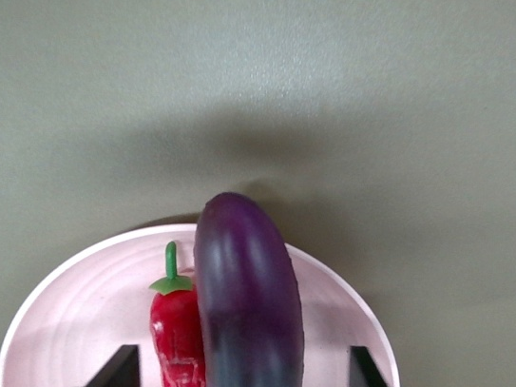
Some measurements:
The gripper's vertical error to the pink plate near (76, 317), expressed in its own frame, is 0.4 inches up.
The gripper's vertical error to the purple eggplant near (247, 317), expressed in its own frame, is 1.3 inches up.
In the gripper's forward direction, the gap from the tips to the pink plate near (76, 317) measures 0.7 inches.
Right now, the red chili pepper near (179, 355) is 1.2 inches from the gripper tips.
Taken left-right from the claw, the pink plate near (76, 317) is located 3.4 inches to the left.
